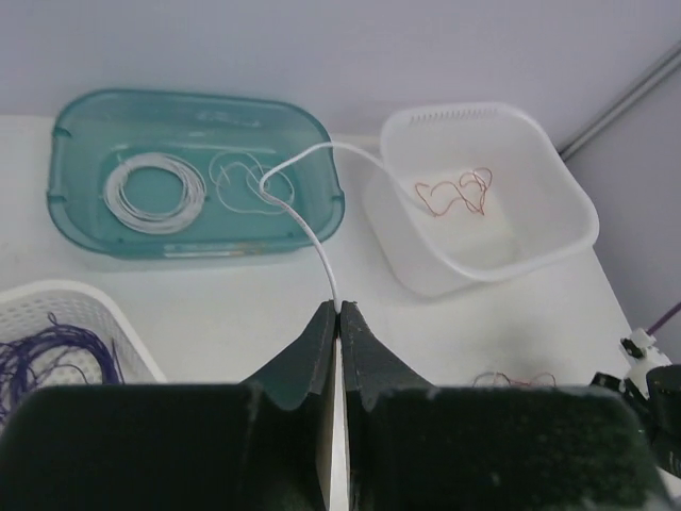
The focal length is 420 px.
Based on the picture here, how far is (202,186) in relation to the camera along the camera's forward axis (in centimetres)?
62.6

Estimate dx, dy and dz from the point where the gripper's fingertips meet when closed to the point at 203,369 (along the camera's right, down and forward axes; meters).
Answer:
(-0.174, 0.119, 0.376)

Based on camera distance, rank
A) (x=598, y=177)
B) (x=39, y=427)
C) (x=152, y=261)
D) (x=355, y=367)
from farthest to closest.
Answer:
(x=598, y=177)
(x=152, y=261)
(x=355, y=367)
(x=39, y=427)

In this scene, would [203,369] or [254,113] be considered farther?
[254,113]

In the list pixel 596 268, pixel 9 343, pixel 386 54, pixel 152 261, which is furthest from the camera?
pixel 596 268

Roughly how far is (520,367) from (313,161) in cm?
47.0

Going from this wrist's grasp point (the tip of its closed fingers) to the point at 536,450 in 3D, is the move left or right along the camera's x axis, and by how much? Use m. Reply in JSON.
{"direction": "right", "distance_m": 0.016}

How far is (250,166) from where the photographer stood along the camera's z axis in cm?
67.5

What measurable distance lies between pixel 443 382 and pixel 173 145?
1.791ft

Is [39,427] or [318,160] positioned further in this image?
[318,160]

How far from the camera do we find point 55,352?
473 millimetres

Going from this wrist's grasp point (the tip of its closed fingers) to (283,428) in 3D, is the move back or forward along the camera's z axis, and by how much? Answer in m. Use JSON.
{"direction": "back", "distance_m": 0.105}

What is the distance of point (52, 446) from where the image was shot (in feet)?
0.101

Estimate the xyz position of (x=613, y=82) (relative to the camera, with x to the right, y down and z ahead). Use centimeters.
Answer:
(52.0, -34.5, 79.3)

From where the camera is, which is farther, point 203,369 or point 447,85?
point 447,85

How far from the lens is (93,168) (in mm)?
572

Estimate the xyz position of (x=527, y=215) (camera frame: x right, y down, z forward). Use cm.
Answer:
(33.9, -8.6, 76.5)

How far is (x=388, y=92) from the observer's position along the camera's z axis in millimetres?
697

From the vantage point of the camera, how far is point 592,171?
0.921 metres

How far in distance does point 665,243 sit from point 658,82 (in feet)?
1.001

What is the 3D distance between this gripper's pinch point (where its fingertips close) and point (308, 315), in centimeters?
45.6

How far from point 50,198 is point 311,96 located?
396 mm

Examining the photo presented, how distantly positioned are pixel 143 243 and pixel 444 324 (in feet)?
1.475

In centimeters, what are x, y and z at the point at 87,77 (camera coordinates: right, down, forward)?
(-34.4, -24.9, 55.6)

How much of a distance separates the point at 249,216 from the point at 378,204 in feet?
0.647

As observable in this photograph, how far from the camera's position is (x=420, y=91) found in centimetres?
71.0

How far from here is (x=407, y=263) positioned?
0.614 m
